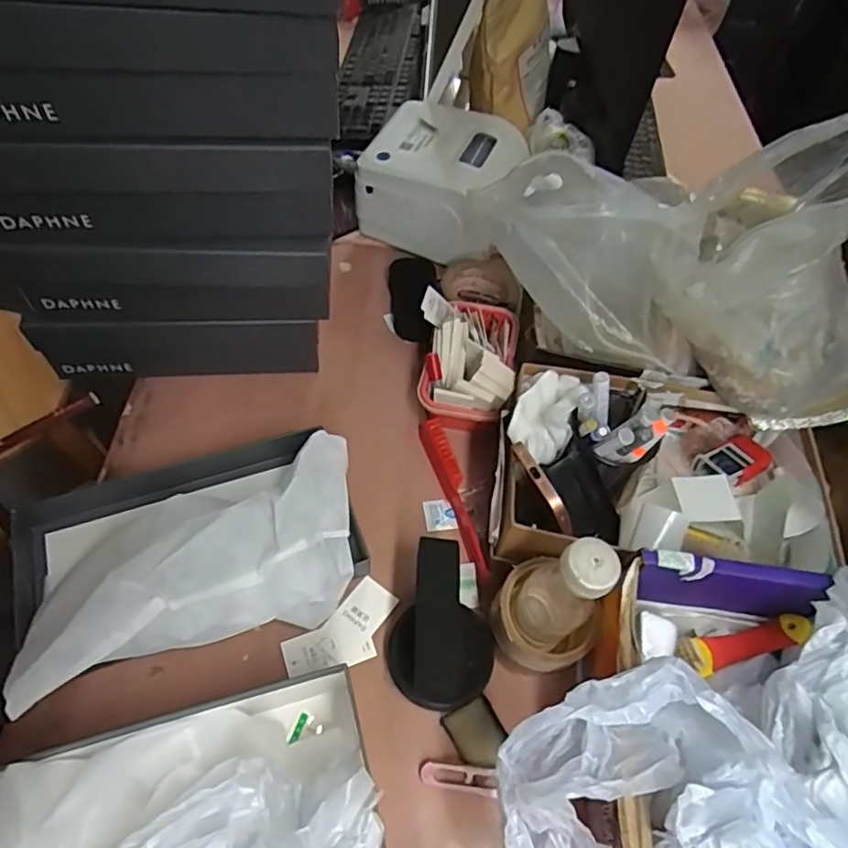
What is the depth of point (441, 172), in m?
0.761
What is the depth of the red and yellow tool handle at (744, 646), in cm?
50.2
